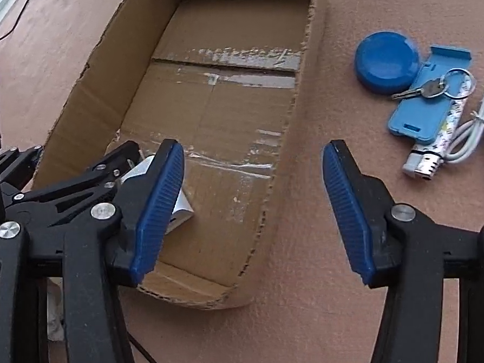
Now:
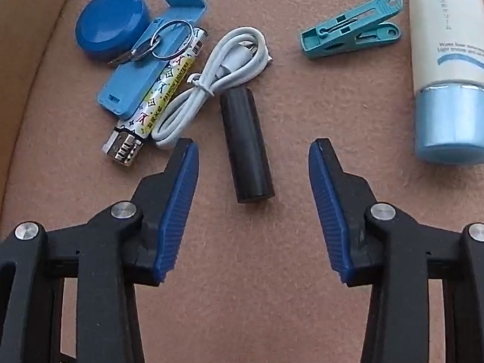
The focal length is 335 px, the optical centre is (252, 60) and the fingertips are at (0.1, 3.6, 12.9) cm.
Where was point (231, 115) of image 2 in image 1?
out of view
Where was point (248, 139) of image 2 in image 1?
out of view
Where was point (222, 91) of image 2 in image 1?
out of view
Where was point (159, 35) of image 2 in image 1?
[445, 79]
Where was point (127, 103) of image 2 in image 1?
[429, 131]
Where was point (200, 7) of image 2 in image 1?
[467, 59]
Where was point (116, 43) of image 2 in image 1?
[403, 81]
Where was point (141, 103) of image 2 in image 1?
[439, 132]
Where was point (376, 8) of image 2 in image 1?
out of view
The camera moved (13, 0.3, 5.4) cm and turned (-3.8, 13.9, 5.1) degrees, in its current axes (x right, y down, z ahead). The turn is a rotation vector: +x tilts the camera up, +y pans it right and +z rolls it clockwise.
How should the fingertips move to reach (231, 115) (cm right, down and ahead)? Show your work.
In image 1: out of view, so can't triangulate
Depth by eye ≈ 15.0 cm
Right of the camera = (x − centre x) × depth ÷ focal length = (231 − 252) × 15.0 ÷ 335 = -0.9 cm
Down from the camera = (y − centre y) × depth ÷ focal length = (115 − 60) × 15.0 ÷ 335 = 2.5 cm
Offset = (right, down, depth) − fingertips = (-0.9, 2.5, 15.0) − (0.1, 3.6, 12.9) = (-1.0, -1.1, 2.1) cm
Is that point where the fingertips would close? no
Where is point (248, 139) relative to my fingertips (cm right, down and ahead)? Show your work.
In image 1: out of view, so can't triangulate
Depth by eye ≈ 14.3 cm
Right of the camera = (x − centre x) × depth ÷ focal length = (248 − 252) × 14.3 ÷ 335 = -0.2 cm
Down from the camera = (y − centre y) × depth ÷ focal length = (139 − 60) × 14.3 ÷ 335 = 3.4 cm
Offset = (right, down, depth) − fingertips = (-0.2, 3.4, 14.3) − (0.1, 3.6, 12.9) = (-0.3, -0.2, 1.4) cm
Is that point where the fingertips would close? maybe
